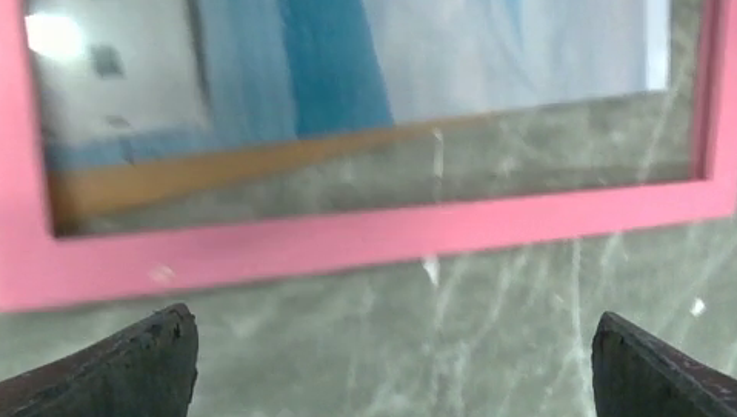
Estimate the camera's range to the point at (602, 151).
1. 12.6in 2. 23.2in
1. 12.6in

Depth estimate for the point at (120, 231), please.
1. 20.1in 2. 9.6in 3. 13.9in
2. 9.6in

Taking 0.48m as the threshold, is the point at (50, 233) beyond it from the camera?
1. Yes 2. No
2. No

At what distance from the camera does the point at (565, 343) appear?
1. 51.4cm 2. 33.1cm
2. 33.1cm

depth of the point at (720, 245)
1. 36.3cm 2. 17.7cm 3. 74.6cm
1. 36.3cm

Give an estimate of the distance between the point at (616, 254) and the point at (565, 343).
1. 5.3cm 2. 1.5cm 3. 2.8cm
1. 5.3cm

